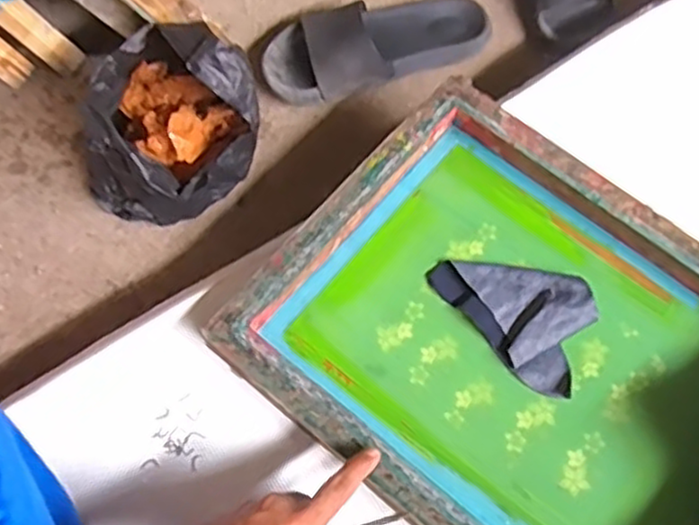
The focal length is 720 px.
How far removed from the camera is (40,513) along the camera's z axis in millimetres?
531

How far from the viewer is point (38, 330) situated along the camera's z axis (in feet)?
2.412

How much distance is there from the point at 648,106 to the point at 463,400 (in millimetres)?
383

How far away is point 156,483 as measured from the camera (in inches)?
24.15

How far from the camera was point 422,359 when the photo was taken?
2.143 ft

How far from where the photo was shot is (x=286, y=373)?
2.015 ft

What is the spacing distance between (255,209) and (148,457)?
0.291 meters

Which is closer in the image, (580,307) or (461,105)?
(580,307)

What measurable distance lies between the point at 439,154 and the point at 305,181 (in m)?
0.169

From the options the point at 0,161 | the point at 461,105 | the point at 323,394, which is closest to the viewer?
the point at 323,394

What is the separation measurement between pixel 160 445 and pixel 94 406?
6.9cm

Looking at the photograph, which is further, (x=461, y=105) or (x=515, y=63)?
(x=515, y=63)

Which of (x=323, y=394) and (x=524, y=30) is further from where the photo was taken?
(x=524, y=30)

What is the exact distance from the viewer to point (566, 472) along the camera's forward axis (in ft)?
2.004

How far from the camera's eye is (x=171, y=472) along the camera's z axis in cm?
61.5

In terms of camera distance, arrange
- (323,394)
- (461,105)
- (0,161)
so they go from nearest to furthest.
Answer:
(323,394) < (461,105) < (0,161)

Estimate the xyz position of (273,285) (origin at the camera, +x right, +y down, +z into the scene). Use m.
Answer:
(-0.068, 0.021, 0.643)

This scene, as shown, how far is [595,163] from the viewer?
2.443ft

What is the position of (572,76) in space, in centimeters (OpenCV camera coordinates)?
(24.3, -20.3, 76.5)

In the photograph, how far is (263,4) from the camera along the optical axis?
0.910 metres

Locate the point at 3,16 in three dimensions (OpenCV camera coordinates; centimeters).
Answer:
(-35.0, -24.9, 73.5)

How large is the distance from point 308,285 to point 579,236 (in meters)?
0.267

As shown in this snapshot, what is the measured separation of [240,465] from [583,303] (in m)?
0.334
